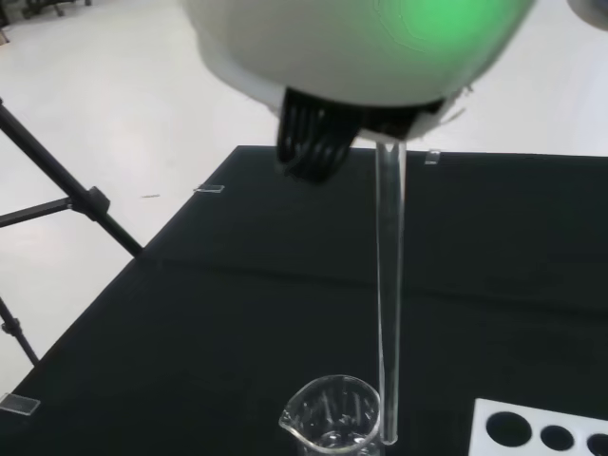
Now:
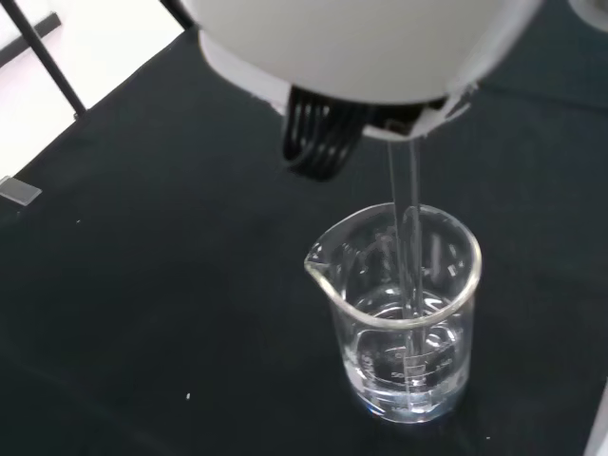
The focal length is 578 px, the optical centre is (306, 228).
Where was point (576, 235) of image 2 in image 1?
[438, 381]
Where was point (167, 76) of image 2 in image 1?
[128, 295]
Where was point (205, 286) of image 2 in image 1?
out of view
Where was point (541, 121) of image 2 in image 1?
[404, 305]
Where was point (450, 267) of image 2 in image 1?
[366, 413]
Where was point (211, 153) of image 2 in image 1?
[176, 353]
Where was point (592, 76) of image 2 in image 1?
[430, 271]
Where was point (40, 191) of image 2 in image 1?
[39, 402]
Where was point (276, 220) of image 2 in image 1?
[238, 399]
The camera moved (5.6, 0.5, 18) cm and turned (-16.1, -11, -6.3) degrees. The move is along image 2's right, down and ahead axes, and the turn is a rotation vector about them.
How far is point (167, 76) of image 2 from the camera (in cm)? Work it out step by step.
Same point in image 1: (128, 295)
Lens distortion: small
Corrected for the turn = (128, 295) rotated by (16.1, 11, 6.3) degrees = (246, 118)
Parallax in x = 246 - 167 = 79 px
Pixels from centre = 246 - 306 = -60 px
Depth = (focal length · move right - pixels from centre · move ahead) / parallax = (578 · 5.6 - (-60) · 18) / 79 = (3236.8 - (-1080)) / 79 = 4316.8 / 79 = 54.6 cm
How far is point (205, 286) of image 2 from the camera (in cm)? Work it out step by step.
Same point in image 1: out of view, so can't triangulate
Estimated depth ≈ 37.5 cm
